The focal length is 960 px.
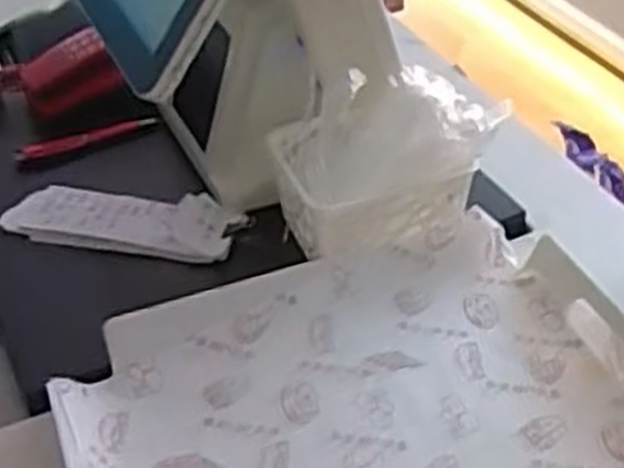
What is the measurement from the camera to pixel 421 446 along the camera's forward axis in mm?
642

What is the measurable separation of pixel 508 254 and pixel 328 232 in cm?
16.3

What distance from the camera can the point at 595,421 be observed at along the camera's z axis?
25.54 inches

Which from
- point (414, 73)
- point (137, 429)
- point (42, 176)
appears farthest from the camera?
point (42, 176)

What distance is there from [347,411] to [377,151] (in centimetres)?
19.7

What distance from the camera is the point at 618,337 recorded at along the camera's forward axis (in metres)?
0.69

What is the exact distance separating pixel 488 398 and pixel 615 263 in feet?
0.77

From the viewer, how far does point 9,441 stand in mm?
658

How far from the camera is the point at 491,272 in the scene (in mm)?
764

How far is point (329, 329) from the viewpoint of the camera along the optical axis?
2.367ft

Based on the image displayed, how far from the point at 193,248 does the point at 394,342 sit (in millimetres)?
179

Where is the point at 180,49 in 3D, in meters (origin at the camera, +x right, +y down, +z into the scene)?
(-0.080, -0.113, 0.585)

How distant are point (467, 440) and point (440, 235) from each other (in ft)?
0.57

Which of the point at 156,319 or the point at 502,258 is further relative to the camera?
the point at 502,258

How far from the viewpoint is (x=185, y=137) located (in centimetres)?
82.0

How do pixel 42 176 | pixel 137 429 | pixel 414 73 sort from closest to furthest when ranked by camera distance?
pixel 137 429, pixel 414 73, pixel 42 176

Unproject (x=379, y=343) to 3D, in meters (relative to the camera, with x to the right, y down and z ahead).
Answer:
(0.050, 0.080, 0.715)

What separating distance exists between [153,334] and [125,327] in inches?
0.86

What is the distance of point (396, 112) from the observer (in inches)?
29.15

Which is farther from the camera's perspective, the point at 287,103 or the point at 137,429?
the point at 287,103

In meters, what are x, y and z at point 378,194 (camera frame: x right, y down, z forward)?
(0.049, -0.029, 0.709)

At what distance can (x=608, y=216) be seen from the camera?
830mm
